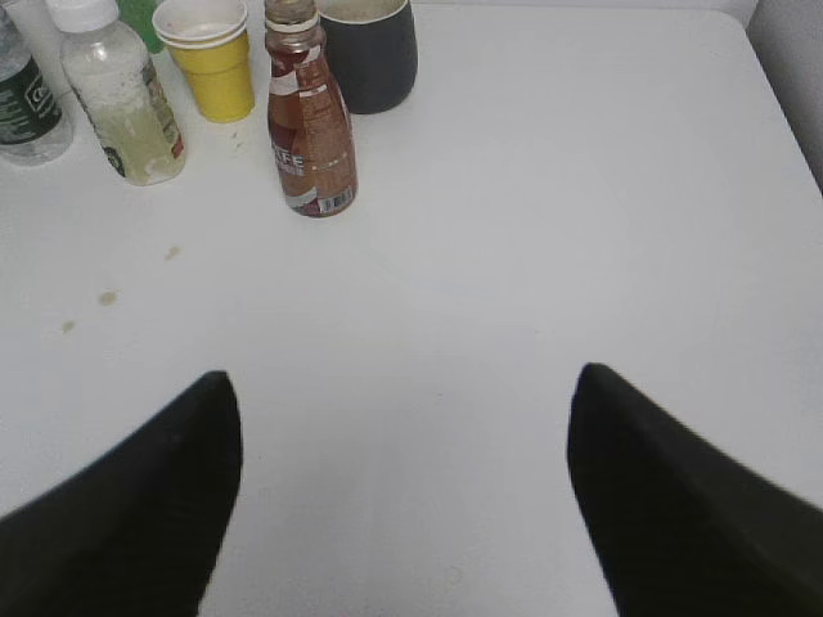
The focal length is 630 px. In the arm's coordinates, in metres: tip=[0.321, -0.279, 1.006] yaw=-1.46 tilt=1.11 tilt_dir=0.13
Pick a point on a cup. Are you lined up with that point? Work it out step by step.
Cup: at (369, 32)
Where the gripper would land if lowered straight down: below the picture
Error right in the picture ≈ -0.026 m
Error up in the picture ≈ 0.390 m
Picture right, in the arm's axes = (cos(yaw), sin(yaw)) = (cos(-1.46), sin(-1.46)) = (0.111, -0.994)
Picture up, in the arm's axes = (-sin(yaw), cos(yaw)) = (0.994, 0.111)
Move = error right × picture right + error up × picture up = -0.026 × (0.111, -0.994) + 0.390 × (0.994, 0.111) = (0.385, 0.069) m
New position = tip + move = (0.321, -0.279) + (0.385, 0.069) = (0.706, -0.210) m
Length of the move = √(0.385² + 0.069²) = 0.391 m
Lined up (within 0.02 m)? 0.391 ≥ 0.02, so no
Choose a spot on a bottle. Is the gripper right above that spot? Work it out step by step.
Bottle: at (310, 125)
Where the gripper would land if lowered straight down: below the picture
Error right in the picture ≈ -0.061 m
Error up in the picture ≈ 0.274 m
Picture right, in the arm's axes = (cos(yaw), sin(yaw)) = (cos(-1.46), sin(-1.46)) = (0.111, -0.994)
Picture up, in the arm's axes = (-sin(yaw), cos(yaw)) = (0.994, 0.111)
Move = error right × picture right + error up × picture up = -0.061 × (0.111, -0.994) + 0.274 × (0.994, 0.111) = (0.266, 0.091) m
New position = tip + move = (0.321, -0.279) + (0.266, 0.091) = (0.587, -0.188) m
Length of the move = √(0.266² + 0.091²) = 0.281 m
Lined up (within 0.02 m)? 0.281 ≥ 0.02, so no
